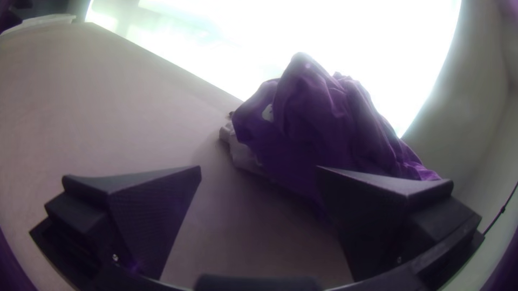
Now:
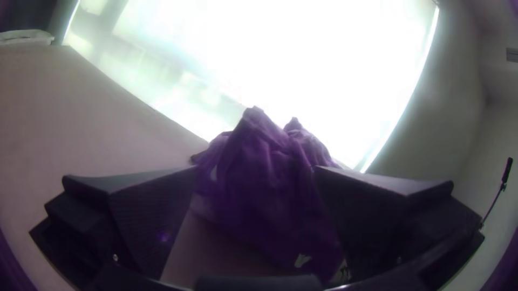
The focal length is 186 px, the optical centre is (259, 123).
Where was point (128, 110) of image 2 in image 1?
[159, 69]
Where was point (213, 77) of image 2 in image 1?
[247, 38]
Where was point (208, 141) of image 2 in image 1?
[243, 100]
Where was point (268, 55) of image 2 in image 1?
[302, 16]
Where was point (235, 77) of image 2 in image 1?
[269, 37]
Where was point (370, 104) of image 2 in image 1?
[402, 71]
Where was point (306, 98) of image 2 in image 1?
[341, 60]
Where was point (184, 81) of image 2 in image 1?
[216, 43]
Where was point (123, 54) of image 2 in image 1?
[149, 23]
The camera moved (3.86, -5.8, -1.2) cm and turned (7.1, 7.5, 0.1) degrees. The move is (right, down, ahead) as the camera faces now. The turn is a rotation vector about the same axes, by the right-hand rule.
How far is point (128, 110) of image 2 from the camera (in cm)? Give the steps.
Match in image 1: (159, 69)
Lens distortion: too large to triangulate
Depth by eye ≈ 43.8 cm
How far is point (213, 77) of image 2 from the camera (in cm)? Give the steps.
Match in image 1: (247, 38)
Lens distortion: too large to triangulate
Depth by eye ≈ 63.7 cm
